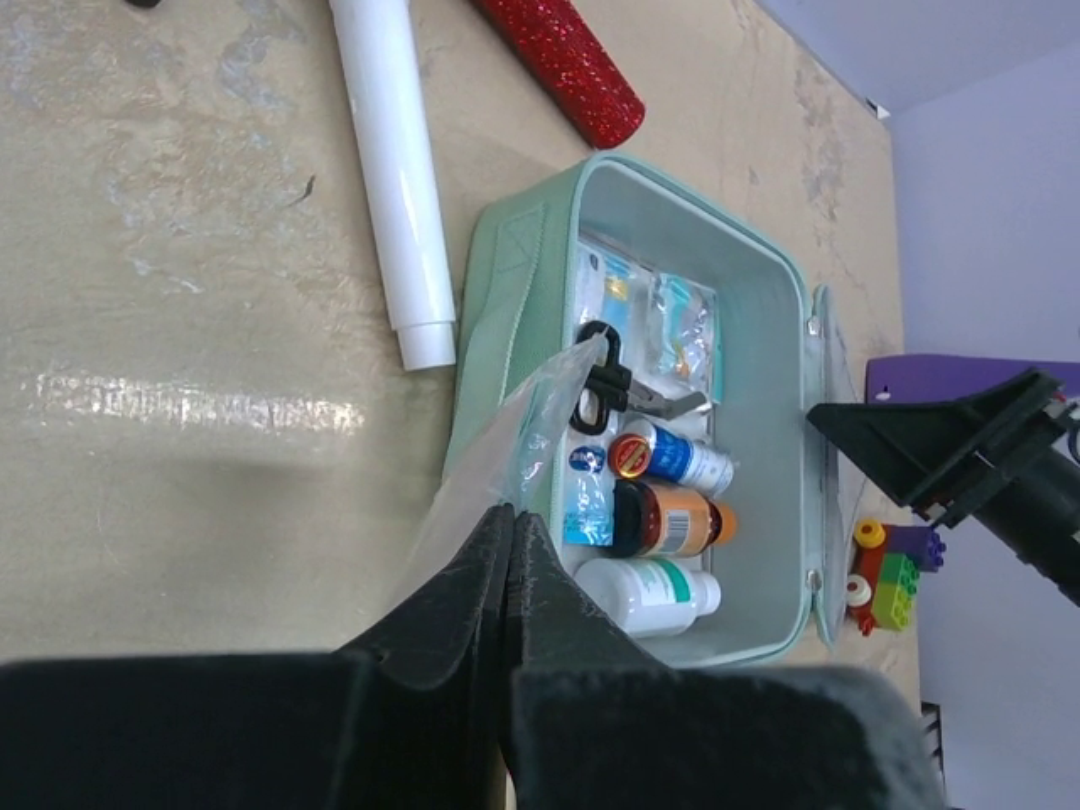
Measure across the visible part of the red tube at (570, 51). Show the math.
Real span ≈ 4.1 cm
Edges: (536, 80), (592, 34)
Apparent span = sqrt((592 - 536)^2 + (80 - 34)^2) = 72 px
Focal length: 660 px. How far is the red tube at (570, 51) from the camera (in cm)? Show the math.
Depth = focal length * real span / apparent span = 660 * 4.1 / 72 = 37.6 cm
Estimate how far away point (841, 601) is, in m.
0.45
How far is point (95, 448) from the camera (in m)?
0.24
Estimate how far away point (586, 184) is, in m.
0.33
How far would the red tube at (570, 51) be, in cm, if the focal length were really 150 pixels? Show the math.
Depth = focal length * real span / apparent span = 150 * 4.1 / 72 = 8.5 cm
